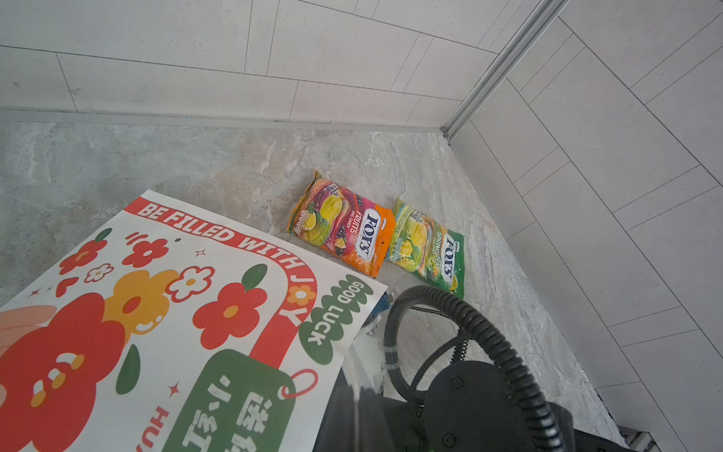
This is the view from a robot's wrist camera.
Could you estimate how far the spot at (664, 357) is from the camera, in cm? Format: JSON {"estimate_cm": 53.9}
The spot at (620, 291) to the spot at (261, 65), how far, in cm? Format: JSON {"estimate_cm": 74.9}
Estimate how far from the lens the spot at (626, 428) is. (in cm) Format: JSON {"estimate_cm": 58.7}
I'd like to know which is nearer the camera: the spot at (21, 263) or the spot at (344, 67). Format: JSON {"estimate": "spot at (21, 263)"}
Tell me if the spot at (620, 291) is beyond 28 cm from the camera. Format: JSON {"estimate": true}
